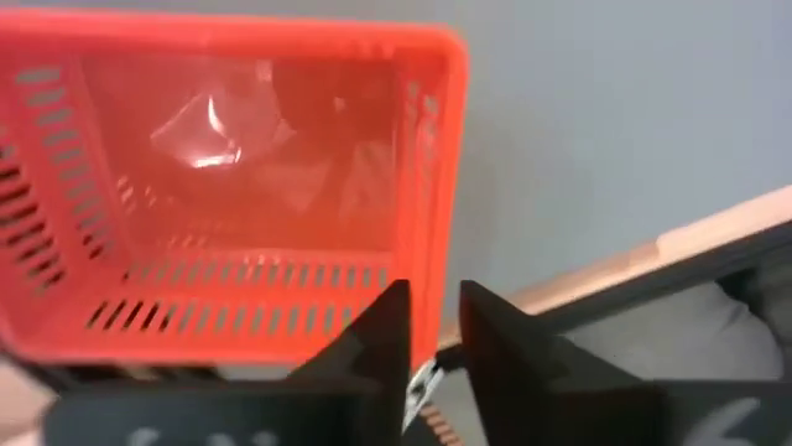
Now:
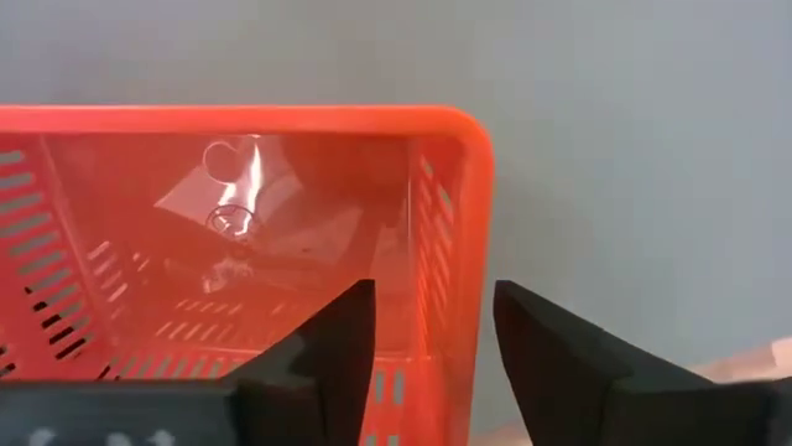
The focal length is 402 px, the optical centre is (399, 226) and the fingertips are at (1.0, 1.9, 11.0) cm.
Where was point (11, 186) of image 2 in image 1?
[50, 100]
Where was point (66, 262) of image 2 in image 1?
[93, 177]
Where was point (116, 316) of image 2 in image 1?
[133, 226]
